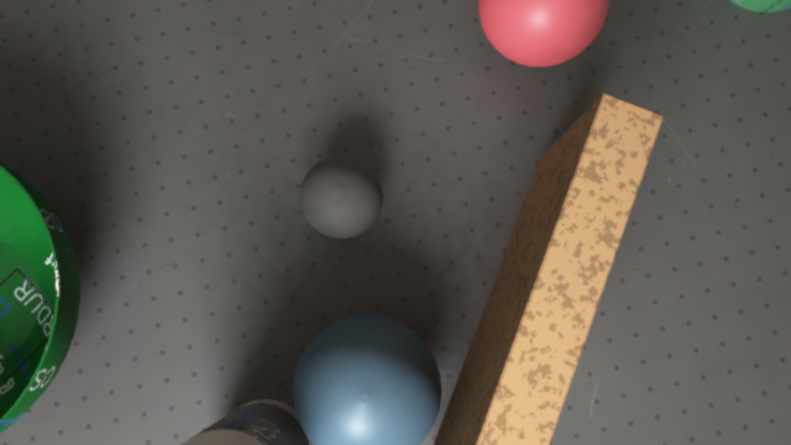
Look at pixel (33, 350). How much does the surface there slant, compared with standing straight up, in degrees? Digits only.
58
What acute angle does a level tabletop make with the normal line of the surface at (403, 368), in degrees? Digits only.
54
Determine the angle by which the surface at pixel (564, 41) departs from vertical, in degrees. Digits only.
27
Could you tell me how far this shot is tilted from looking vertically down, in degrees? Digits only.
8
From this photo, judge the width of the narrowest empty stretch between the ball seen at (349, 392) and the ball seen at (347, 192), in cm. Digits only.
4
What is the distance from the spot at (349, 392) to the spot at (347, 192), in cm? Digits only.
10
